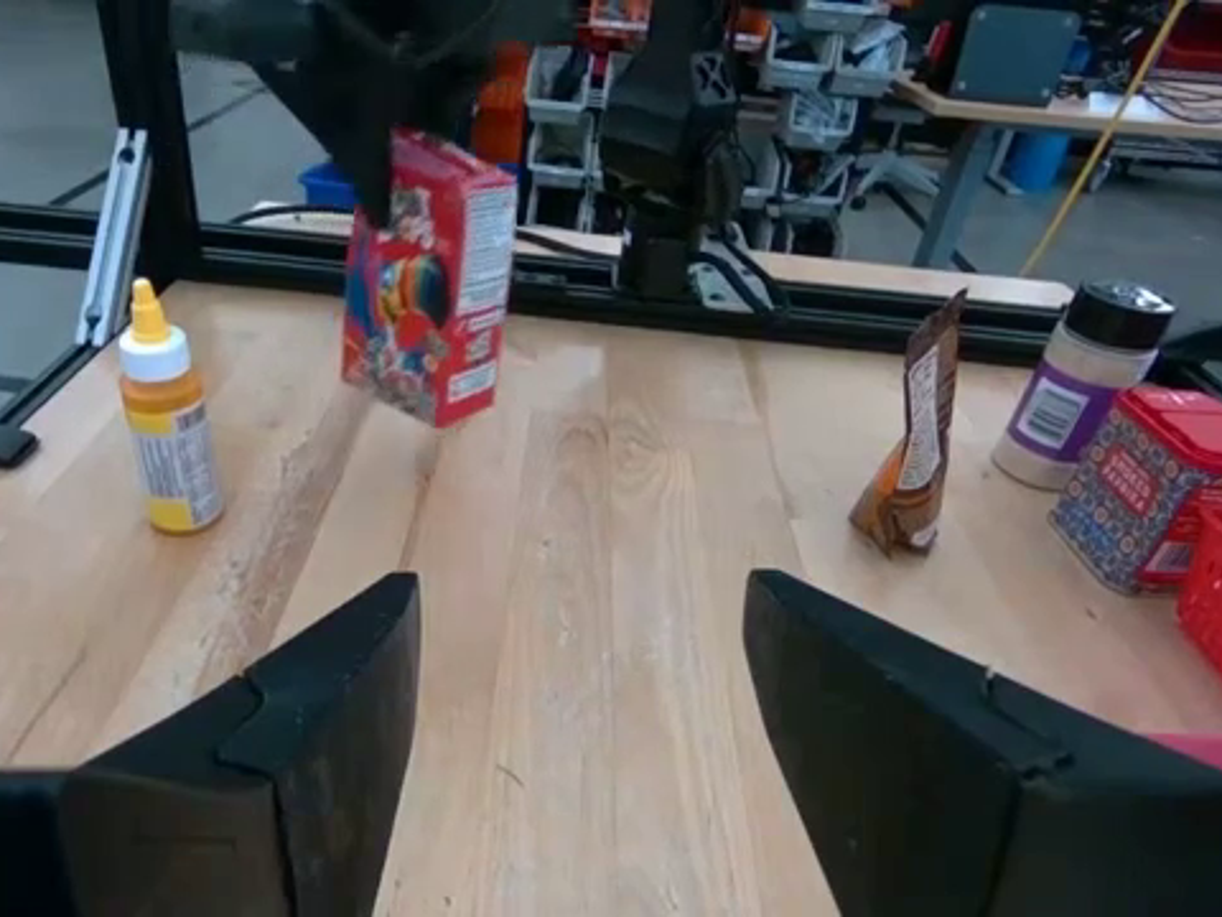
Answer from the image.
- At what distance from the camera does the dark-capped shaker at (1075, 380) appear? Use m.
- The dark-capped shaker at (1075, 380) appears at a camera distance of 0.43 m.
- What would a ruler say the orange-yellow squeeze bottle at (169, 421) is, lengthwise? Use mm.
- From one end to the other, the orange-yellow squeeze bottle at (169, 421) is roughly 119 mm.
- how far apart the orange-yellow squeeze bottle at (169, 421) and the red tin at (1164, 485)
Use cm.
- Between the orange-yellow squeeze bottle at (169, 421) and the red tin at (1164, 485), the distance is 45 cm.
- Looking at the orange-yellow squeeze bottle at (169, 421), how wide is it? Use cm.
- Edge to edge, the orange-yellow squeeze bottle at (169, 421) spans 3 cm.
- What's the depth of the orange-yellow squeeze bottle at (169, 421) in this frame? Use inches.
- Measured from the camera, the orange-yellow squeeze bottle at (169, 421) is 14 in away.
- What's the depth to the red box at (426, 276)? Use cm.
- From the lens, the red box at (426, 276) is about 38 cm away.
